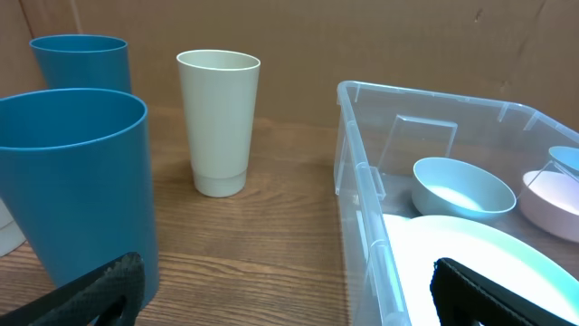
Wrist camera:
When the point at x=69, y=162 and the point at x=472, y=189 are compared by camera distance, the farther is the point at x=472, y=189.
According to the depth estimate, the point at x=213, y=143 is 0.33m from the camera.
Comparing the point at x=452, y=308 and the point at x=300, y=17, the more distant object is the point at x=300, y=17.
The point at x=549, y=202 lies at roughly 0.34m from the camera.
